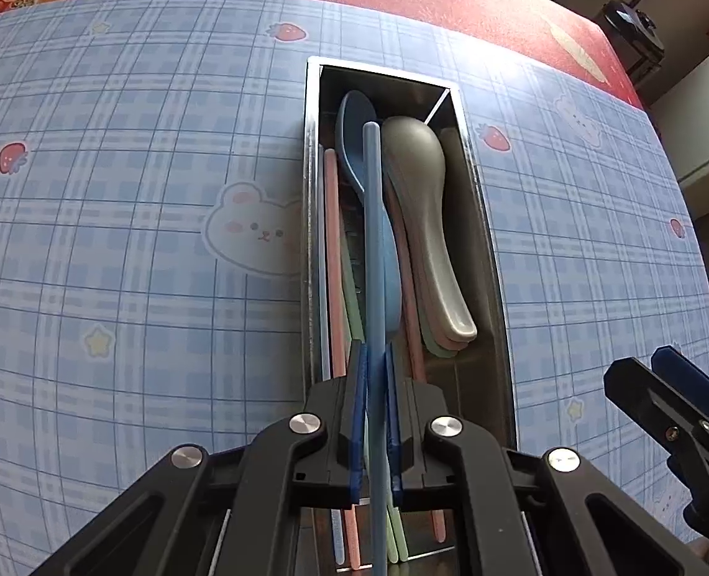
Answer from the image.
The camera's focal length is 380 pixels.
Operator: Which would the camera see as farther away: the surface at column 694, row 250 or the surface at column 452, row 266? Reply in plain English.
Robot: the surface at column 694, row 250
Operator: Which would the camera see as farther away: the surface at column 565, row 150 or the surface at column 398, row 166? Reply in plain English.
Robot: the surface at column 565, row 150
Operator: Which would the camera see as farther away: the surface at column 256, row 330 or the surface at column 635, row 225? Reply in plain English.
Robot: the surface at column 635, row 225
Operator: How far into the scene is the surface at column 245, row 281, counting from the camera? Round it. Reply in plain English.
Robot: 19 centimeters.
Operator: How far is it from the surface at column 245, row 281 over to the surface at column 635, row 225? Round it. Reply in plain English.
Robot: Approximately 34 centimeters.
